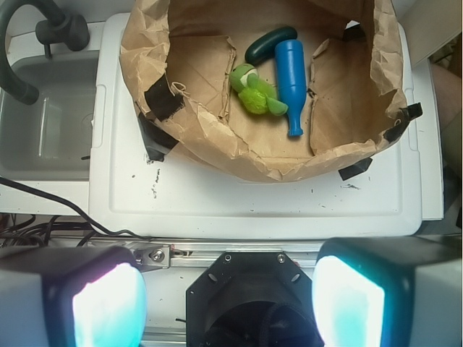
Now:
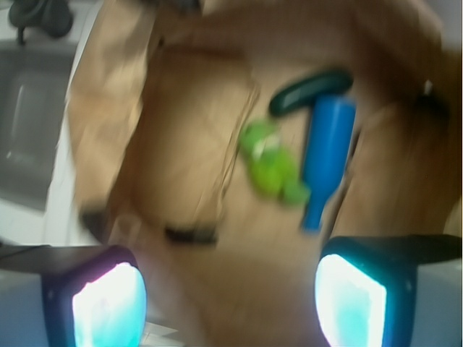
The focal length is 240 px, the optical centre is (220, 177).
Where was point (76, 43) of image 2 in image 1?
[97, 49]
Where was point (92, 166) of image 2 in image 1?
[149, 69]
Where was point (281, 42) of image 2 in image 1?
[243, 19]
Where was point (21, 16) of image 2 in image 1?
[50, 30]
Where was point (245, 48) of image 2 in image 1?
[220, 27]
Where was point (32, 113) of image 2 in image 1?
[66, 106]
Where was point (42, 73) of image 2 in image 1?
[71, 76]
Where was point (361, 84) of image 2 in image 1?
[303, 35]
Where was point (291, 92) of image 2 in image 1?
[257, 46]
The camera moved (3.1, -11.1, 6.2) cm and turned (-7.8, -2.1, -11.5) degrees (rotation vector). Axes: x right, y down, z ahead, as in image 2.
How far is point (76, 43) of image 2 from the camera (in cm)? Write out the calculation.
Match in image 1: (97, 49)
Lens distortion: too large to triangulate
Depth by eye ≈ 23.2 cm
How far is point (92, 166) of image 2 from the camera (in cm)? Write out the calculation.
Match in image 1: (149, 69)
Lens distortion: small
With the camera's turn undone = (149, 69) rotated by (7.8, 2.1, 11.5) degrees = (181, 16)
Disparity in y = 16 − 166 = -150 px
Pixels from centre = 16 − 177 = -161 px
Depth = (focal length × move down − pixels from centre × move ahead) ÷ disparity = (240 × (-11.1) − (-161) × 6.2) ÷ (-150) = (-2664 − (-998.2)) ÷ (-150) = -1665.8 ÷ (-150) = 11.1 cm
